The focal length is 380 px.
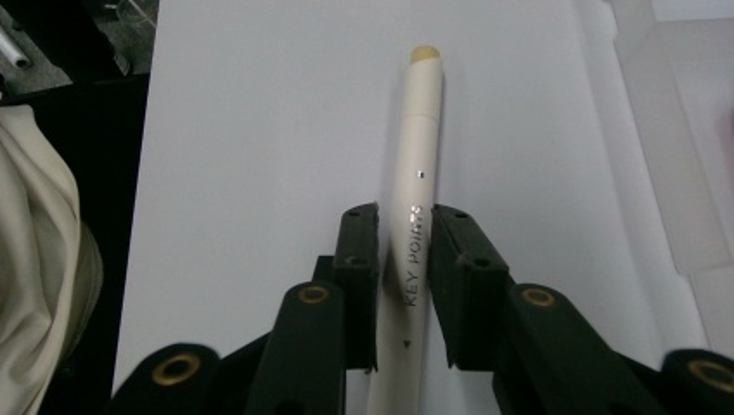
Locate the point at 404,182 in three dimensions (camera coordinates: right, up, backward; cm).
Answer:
(1.1, 0.7, -10.6)

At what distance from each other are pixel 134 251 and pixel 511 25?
156mm

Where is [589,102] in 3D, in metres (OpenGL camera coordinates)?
(0.077, 0.036, -0.129)

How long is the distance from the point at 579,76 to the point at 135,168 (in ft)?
0.895

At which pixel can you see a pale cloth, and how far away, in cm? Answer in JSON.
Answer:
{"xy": [38, 260], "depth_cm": 20.6}

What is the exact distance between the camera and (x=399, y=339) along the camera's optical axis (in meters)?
0.104

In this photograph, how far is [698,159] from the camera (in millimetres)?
120

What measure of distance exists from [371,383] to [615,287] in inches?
2.99

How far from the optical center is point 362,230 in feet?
0.275

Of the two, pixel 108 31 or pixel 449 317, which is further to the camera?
pixel 108 31

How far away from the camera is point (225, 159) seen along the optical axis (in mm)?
130

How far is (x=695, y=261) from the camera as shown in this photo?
0.111 meters

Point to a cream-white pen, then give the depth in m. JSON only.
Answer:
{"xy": [418, 182], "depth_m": 0.104}

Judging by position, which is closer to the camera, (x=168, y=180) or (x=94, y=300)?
(x=168, y=180)

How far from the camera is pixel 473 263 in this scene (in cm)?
7.0

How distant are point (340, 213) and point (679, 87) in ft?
0.408

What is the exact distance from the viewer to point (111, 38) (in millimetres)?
1005

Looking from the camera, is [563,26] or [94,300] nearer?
[563,26]

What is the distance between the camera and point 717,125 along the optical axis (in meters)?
0.124
